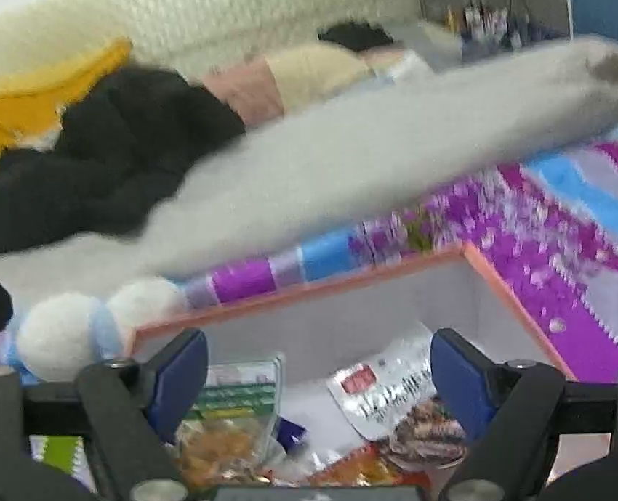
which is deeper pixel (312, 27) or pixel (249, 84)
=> pixel (312, 27)
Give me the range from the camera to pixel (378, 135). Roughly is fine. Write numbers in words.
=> ninety centimetres
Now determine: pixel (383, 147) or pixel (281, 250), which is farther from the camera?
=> pixel (383, 147)
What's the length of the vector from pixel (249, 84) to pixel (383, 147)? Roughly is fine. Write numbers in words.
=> fifty-one centimetres
